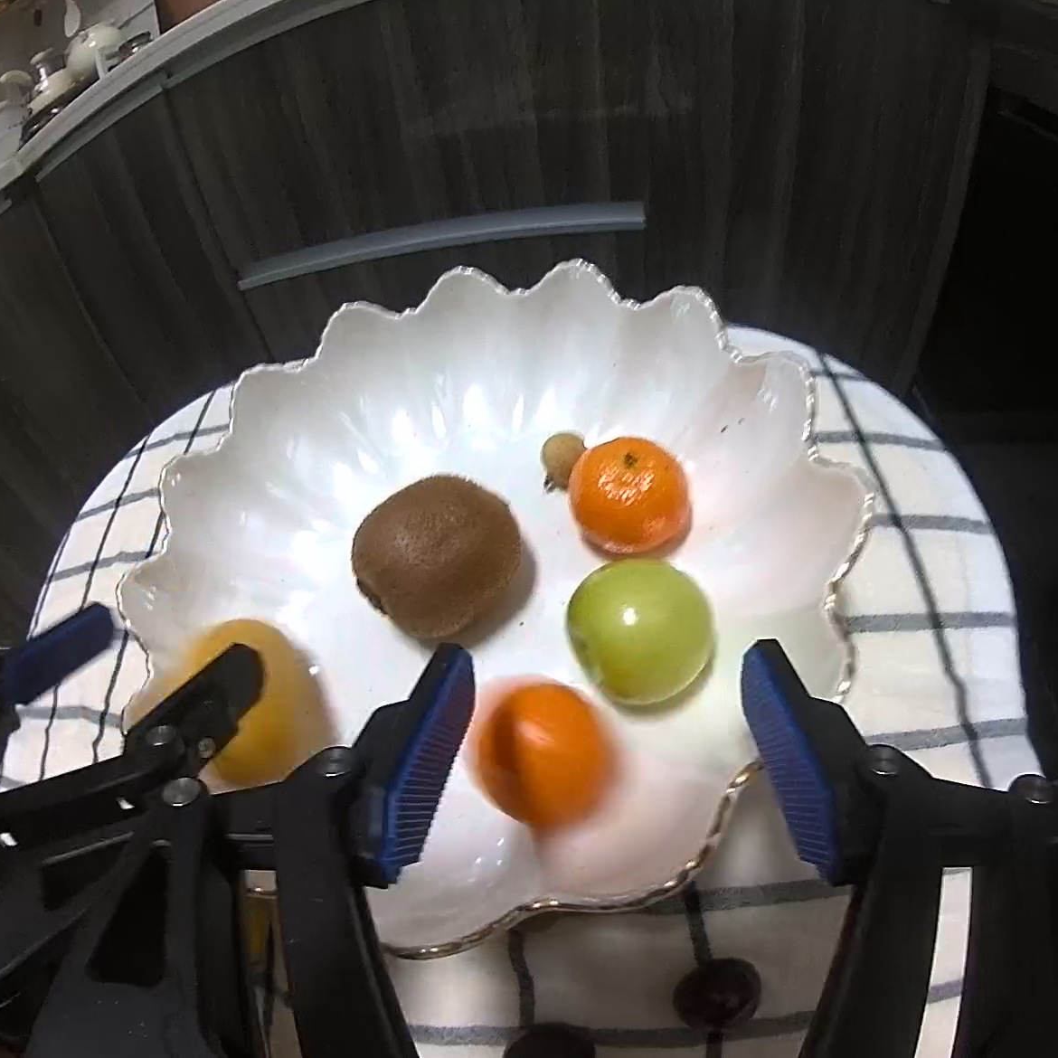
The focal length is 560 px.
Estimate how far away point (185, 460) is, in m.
0.21
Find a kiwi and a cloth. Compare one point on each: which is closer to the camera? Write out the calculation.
Kiwi: pixel (439, 550), depth ≈ 18.5 cm
Cloth: pixel (926, 594), depth ≈ 21.5 cm
Depths: 18.5 < 21.5
Closer: kiwi
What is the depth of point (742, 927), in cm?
14.3
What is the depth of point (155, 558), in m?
0.18
